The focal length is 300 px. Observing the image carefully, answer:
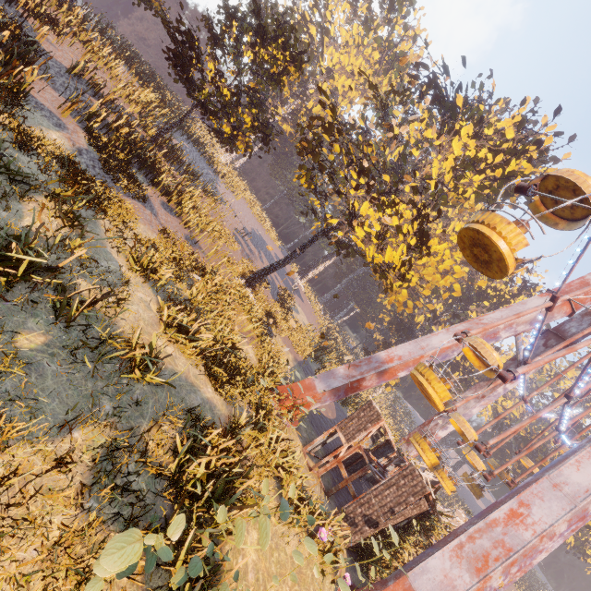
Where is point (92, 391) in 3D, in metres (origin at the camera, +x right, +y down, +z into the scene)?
(-4.07, 1.94, 5.94)

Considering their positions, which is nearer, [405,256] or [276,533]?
[276,533]

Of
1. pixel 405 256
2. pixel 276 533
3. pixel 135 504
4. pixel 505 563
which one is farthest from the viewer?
pixel 405 256

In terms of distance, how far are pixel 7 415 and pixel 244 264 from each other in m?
19.3

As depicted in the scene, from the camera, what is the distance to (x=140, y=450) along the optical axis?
5660mm

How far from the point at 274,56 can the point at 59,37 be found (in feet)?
42.4

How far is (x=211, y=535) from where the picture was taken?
6445mm

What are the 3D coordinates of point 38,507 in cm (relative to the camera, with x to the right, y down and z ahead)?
(-351, 289, 403)

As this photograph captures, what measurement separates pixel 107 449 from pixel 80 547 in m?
1.57

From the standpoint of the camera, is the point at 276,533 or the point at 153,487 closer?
the point at 153,487

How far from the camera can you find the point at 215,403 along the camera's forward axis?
9539 mm

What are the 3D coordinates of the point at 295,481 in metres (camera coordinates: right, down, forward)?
(-0.02, 6.11, 9.70)

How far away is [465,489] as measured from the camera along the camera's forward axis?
75000 mm

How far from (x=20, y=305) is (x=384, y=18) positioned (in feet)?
186

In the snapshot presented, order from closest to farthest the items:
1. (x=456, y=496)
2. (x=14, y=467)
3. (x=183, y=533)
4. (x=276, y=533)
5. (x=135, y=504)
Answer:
(x=14, y=467) < (x=135, y=504) < (x=183, y=533) < (x=276, y=533) < (x=456, y=496)

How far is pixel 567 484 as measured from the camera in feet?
33.0

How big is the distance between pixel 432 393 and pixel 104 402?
9.34 m

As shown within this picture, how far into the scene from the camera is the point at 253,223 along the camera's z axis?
1581 inches

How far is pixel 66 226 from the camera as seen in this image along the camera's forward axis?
8.23 metres

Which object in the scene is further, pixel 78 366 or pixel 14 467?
pixel 78 366

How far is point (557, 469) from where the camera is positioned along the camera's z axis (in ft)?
34.2

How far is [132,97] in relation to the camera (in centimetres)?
2120

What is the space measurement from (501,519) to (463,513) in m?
12.4
